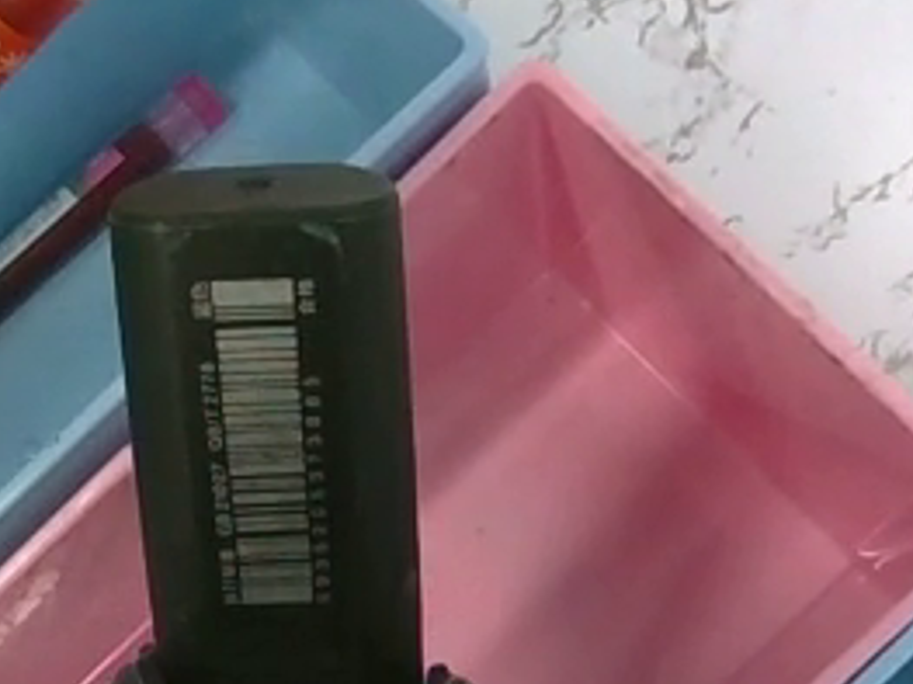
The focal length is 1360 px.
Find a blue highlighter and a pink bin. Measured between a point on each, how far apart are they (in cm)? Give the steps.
Blue highlighter: at (258, 272), depth ~ 11.2 cm
Pink bin: at (692, 512), depth ~ 21.3 cm
Gap across the image ~ 6.6 cm
Depth gap = 21.3 - 11.2 = 10.1 cm
Total distance = sqrt(gap across the image**2 + depth gap**2) = sqrt(6.6**2 + 10.1**2) = 12.1 cm
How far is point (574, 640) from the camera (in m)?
0.214
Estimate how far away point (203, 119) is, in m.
0.229
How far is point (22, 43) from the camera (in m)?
0.127
